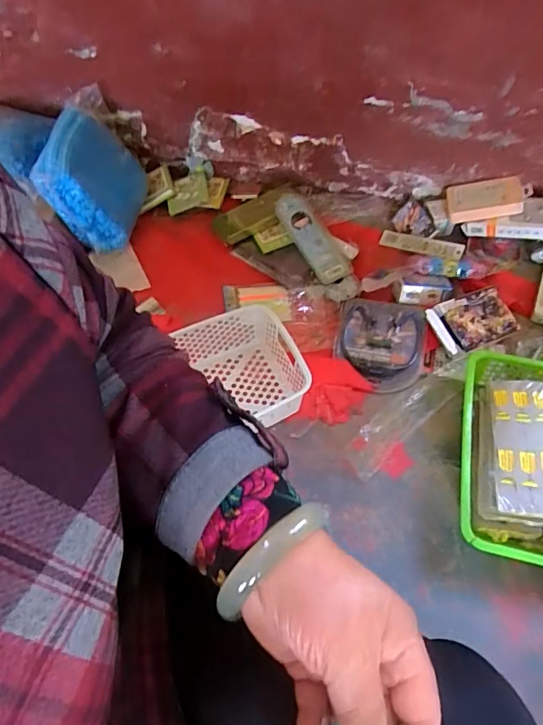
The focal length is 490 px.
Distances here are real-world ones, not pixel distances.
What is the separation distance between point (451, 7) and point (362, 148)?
0.27 metres

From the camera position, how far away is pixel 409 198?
1.04 metres

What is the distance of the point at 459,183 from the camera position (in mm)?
984

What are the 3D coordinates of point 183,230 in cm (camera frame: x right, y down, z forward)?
(-18.8, -28.1, 104.1)

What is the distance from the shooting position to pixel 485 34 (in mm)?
743

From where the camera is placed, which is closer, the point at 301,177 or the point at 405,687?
the point at 405,687

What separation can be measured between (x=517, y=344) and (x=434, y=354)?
150 millimetres

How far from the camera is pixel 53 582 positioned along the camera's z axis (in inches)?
7.24

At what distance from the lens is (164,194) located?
1029 mm

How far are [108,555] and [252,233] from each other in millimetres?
864

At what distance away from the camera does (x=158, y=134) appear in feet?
3.38

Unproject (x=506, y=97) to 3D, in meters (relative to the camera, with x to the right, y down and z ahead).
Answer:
(0.399, -0.450, 0.830)

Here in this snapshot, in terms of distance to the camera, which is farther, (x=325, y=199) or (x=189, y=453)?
(x=325, y=199)

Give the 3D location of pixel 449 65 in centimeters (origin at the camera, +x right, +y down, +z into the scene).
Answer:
(29.0, -48.5, 79.9)

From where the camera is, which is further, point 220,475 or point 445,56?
point 445,56

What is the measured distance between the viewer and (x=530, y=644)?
68.9cm

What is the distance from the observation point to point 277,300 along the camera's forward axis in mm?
924

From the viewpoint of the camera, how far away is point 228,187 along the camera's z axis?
1092mm

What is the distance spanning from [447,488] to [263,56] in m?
0.77

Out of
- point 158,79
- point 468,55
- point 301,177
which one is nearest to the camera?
point 468,55

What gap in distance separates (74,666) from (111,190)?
96.1 cm

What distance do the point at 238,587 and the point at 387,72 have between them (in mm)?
858

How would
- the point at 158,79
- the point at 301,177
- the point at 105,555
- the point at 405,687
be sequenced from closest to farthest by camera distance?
the point at 105,555
the point at 405,687
the point at 158,79
the point at 301,177
